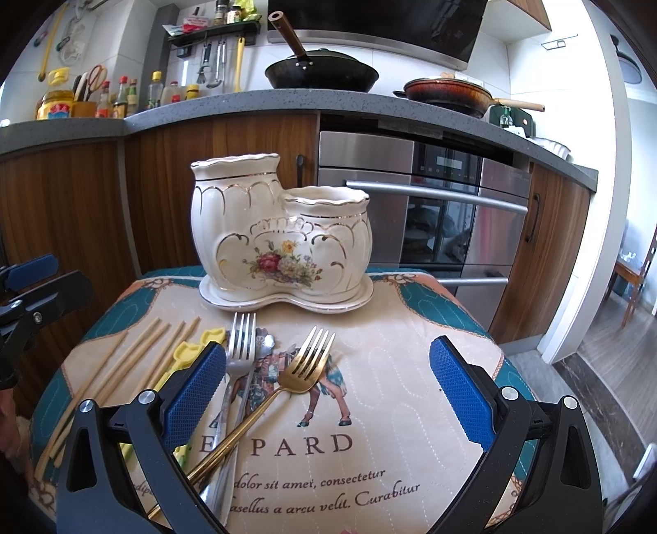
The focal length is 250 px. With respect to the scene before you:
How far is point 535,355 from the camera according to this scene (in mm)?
826

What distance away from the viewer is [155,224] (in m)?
0.489

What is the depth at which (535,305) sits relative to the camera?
71.5 cm

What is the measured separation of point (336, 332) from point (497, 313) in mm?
728

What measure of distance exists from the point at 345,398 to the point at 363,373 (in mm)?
29

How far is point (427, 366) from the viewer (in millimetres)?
189

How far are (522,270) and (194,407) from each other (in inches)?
34.29

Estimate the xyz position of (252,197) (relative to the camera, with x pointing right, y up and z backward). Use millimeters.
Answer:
(-62, 60, -192)

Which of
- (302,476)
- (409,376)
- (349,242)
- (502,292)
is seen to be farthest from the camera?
(502,292)

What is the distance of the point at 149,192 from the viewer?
0.456 m

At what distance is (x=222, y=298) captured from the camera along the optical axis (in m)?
0.236

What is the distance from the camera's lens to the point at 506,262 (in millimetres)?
613

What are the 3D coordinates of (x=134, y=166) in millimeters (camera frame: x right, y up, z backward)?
(-453, 245, -423)

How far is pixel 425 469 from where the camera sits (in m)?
0.107

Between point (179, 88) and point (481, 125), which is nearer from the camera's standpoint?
point (481, 125)

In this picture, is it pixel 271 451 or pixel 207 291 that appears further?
pixel 207 291

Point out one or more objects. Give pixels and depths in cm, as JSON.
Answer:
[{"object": "white ceramic two-cup utensil holder", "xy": [277, 238], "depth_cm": 20.8}, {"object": "quilted mat", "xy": [390, 369], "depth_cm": 18.7}, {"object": "steel oven", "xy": [431, 214], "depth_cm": 54.2}, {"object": "silver fork", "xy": [238, 362], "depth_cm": 18.7}, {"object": "grey counter", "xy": [246, 107], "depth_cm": 38.5}, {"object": "gold fork", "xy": [304, 369], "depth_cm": 18.6}]

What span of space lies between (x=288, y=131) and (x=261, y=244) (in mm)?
346
